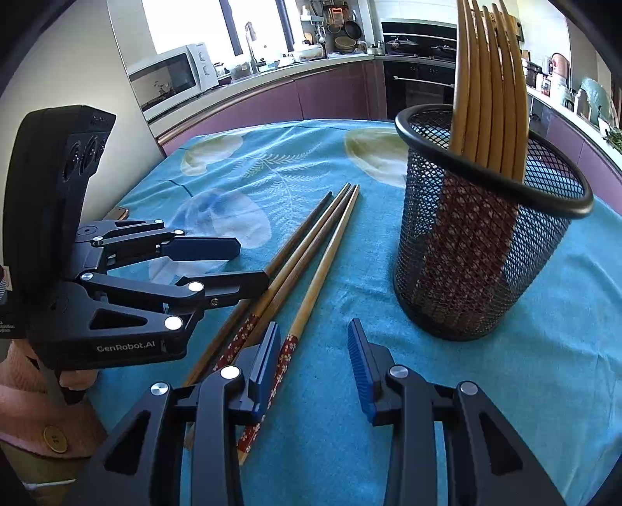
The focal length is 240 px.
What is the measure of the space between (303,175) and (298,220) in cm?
7.2

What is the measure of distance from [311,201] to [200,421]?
18.5cm

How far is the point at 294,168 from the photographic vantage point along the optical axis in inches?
9.52

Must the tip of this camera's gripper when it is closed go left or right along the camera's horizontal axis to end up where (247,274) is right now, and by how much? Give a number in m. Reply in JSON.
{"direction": "left", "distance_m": 0.037}

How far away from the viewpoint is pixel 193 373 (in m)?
0.119

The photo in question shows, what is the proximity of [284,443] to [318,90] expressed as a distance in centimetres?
140.4

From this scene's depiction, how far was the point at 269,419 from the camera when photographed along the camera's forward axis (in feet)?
0.339

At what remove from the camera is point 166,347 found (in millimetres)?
76

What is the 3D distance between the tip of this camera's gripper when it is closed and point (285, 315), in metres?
0.022

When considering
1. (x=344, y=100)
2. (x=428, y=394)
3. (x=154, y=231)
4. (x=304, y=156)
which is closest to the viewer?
(x=428, y=394)

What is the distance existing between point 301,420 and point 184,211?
0.241 meters

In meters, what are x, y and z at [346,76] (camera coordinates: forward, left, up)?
(1.235, -0.240, 1.330)

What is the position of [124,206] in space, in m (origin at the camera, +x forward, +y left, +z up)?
(0.304, 0.317, 0.108)

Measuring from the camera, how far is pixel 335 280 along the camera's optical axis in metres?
0.150

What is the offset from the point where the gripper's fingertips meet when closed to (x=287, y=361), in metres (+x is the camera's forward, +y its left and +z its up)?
(-0.010, 0.014, -0.012)

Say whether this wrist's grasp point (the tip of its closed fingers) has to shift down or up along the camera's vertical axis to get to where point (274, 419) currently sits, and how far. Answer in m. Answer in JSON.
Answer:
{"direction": "down", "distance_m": 0.039}

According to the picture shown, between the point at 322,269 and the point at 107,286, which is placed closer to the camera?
the point at 107,286

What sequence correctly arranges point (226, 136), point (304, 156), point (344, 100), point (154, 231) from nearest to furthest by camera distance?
point (154, 231) < point (304, 156) < point (226, 136) < point (344, 100)

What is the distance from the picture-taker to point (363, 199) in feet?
0.637

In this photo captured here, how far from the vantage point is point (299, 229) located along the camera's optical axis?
17.8 centimetres

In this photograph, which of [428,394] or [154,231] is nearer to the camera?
[428,394]

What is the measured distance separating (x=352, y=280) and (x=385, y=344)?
46 millimetres

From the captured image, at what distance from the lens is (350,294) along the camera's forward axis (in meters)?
0.142

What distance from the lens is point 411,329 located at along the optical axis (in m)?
0.121

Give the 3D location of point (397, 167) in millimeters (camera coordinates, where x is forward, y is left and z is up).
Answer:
(218, -88, 105)

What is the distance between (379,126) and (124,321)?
32.1 cm
